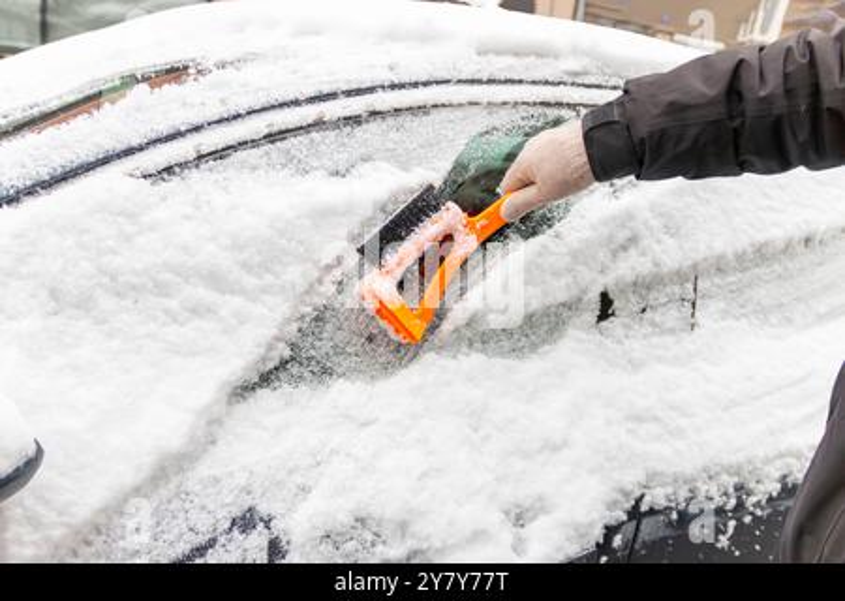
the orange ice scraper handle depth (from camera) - 1035mm
